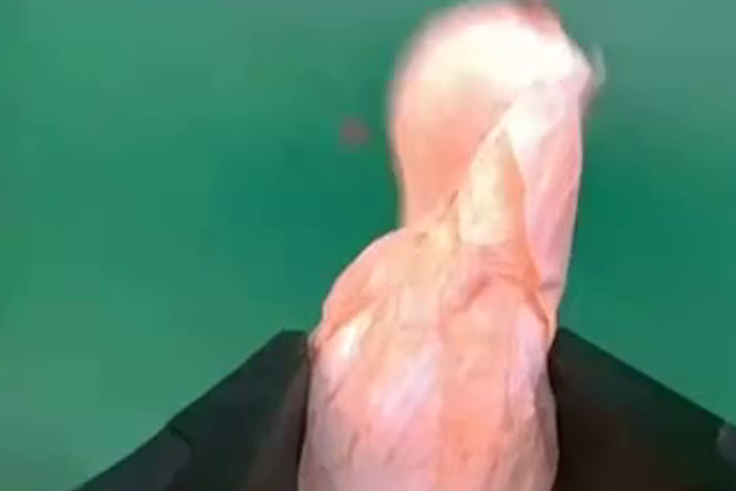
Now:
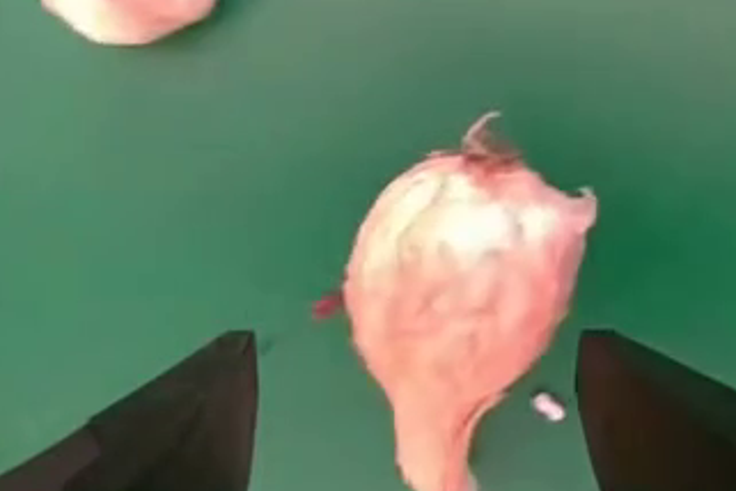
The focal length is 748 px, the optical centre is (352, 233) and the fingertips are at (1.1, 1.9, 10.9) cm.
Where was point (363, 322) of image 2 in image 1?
[404, 129]
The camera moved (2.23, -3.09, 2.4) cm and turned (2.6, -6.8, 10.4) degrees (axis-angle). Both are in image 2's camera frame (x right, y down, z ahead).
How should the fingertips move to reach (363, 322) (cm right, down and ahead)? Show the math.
In image 1: (404, 129)
Lens distortion: small
Corrected for the turn = (404, 129) rotated by (-2.6, 6.8, -10.4) degrees = (476, 146)
Parallax in y = 146 − 322 = -176 px
Pixels from centre = 146 − 233 = -87 px
Depth = (focal length × move down − pixels from centre × move ahead) / parallax = (748 × (-3.09) − (-87) × 2.4) / (-176) = (-2311.32 − (-208.8)) / (-176) = -2102.52 / (-176) = 11.9 cm
Right of the camera = (x − centre x) × depth / focal length = (363 − 352) × 11.9 / 748 = 0.2 cm
Down from the camera = (y − centre y) × depth / focal length = (322 − 233) × 11.9 / 748 = 1.4 cm
From the fingertips = (right, down, depth) − fingertips = (0.2, 1.4, 11.9) − (1.1, 1.9, 10.9) = (-0.9, -0.5, 1.0) cm
Between the fingers? maybe
